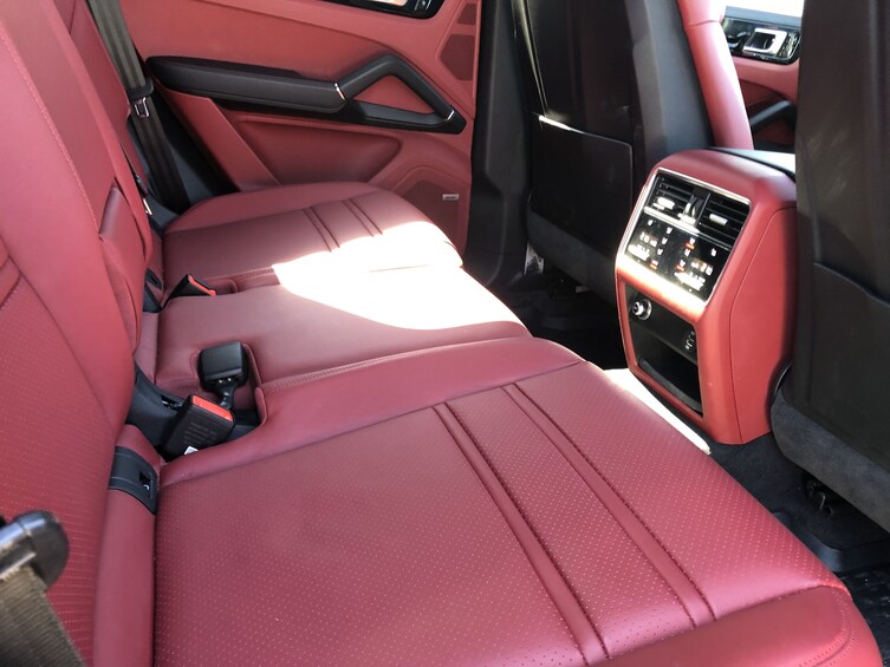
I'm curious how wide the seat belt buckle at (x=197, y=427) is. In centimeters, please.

About 4.5 centimeters.

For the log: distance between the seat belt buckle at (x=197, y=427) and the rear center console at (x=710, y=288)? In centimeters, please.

About 52.5 centimeters.

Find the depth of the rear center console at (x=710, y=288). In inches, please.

About 47.4 inches.

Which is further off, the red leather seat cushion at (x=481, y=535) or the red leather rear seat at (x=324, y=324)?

The red leather rear seat.

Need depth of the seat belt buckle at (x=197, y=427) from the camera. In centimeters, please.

About 104.7 centimeters.

